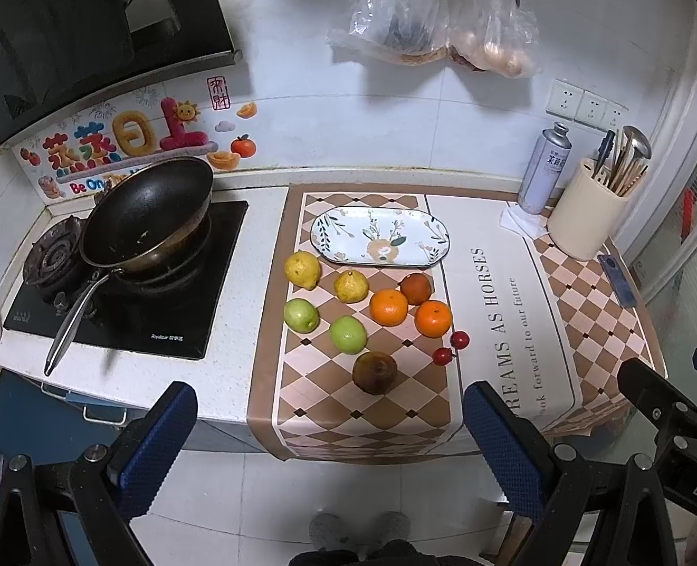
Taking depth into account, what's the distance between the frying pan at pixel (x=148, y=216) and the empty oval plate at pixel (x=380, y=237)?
51.6 centimetres
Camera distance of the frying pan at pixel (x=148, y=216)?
61.4 centimetres
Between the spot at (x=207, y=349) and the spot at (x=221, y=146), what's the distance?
47.7 centimetres
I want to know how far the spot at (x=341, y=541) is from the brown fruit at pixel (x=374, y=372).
82.5 centimetres
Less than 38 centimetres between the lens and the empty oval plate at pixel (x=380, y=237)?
no
